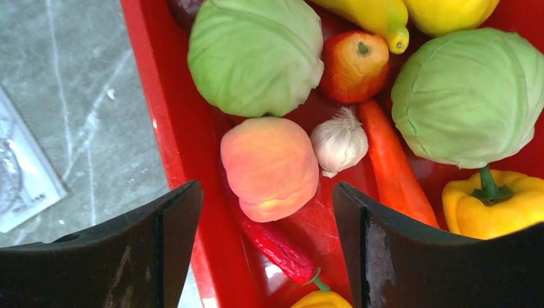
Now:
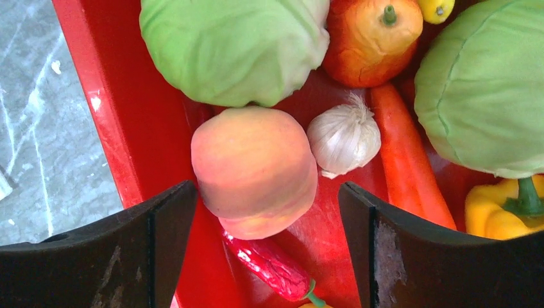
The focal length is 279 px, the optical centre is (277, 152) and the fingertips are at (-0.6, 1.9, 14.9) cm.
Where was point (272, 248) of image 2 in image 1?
[282, 236]
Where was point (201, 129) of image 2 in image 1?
[229, 133]
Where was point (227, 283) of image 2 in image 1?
[244, 271]
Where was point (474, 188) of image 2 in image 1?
[448, 183]
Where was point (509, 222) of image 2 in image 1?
[474, 204]
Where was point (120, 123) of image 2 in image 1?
[173, 132]
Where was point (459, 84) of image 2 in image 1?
[418, 95]
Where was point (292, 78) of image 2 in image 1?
[298, 94]
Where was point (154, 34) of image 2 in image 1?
[201, 64]
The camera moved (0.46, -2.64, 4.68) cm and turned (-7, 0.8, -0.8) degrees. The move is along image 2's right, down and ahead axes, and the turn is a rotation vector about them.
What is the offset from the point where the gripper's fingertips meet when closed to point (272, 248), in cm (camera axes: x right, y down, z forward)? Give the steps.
Same point in image 1: (282, 236)
Lens distortion: small
Without the rotation = (282, 236) rotated by (7, -0.8, 0.8) degrees = (277, 200)
Disparity in y = 200 - 248 = -48 px
Pixels from centre = 200 - 152 = 48 px
Depth = (focal length * move down - pixels from centre * move ahead) / disparity = (279 * (-2.64) - 48 * 4.68) / (-48) = (-736.56 - 224.64) / (-48) = -961.2 / (-48) = 20.0 cm
Right of the camera = (x - centre x) * depth / focal length = (272 - 277) * 20.0 / 279 = -0.4 cm
Down from the camera = (y - centre y) * depth / focal length = (248 - 152) * 20.0 / 279 = 6.9 cm
Offset = (right, down, depth) - fingertips = (-0.4, 6.9, 20.0) - (-0.6, 1.9, 14.9) = (0.2, 5.0, 5.1) cm
Between the fingers? no
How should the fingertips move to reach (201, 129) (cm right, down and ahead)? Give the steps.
Same point in image 1: (229, 133)
Lens distortion: small
Without the rotation = (229, 133) rotated by (7, -0.8, 0.8) degrees = (225, 97)
Disparity in y = 97 - 129 = -32 px
Pixels from centre = 97 - 152 = -55 px
Depth = (focal length * move down - pixels from centre * move ahead) / disparity = (279 * (-2.64) - (-55) * 4.68) / (-32) = (-736.56 - (-257.4)) / (-32) = -479.16 / (-32) = 15.0 cm
Right of the camera = (x - centre x) * depth / focal length = (201 - 277) * 15.0 / 279 = -4.1 cm
Down from the camera = (y - centre y) * depth / focal length = (129 - 152) * 15.0 / 279 = -1.2 cm
Offset = (right, down, depth) - fingertips = (-4.1, -1.2, 15.0) - (-0.6, 1.9, 14.9) = (-3.5, -3.1, 0.1) cm
Between the fingers? no
